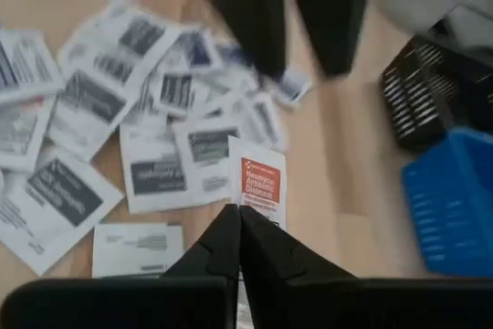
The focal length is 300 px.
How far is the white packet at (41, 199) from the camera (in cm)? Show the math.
Actual size ≈ 4.7 cm
Opposite edges: (16, 175), (81, 236)
Size in the image = √((81 − 16)² + (236 − 175)²) = 89 px
Distance from the camera = focal length × actual size / size in the image = 300 × 4.7 / 89 = 15.8 cm
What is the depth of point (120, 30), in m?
0.214
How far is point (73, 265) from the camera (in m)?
0.150
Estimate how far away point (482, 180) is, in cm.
29.9
